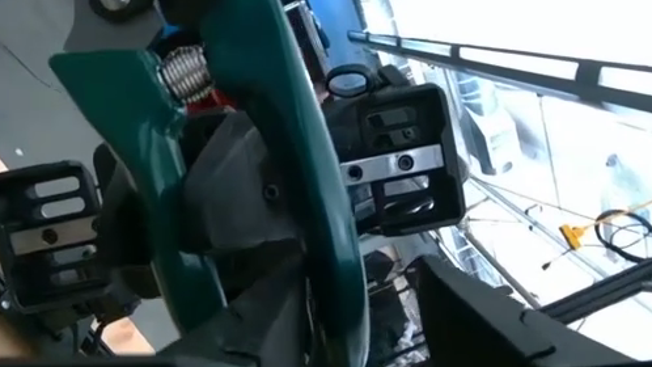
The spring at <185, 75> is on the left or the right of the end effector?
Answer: left
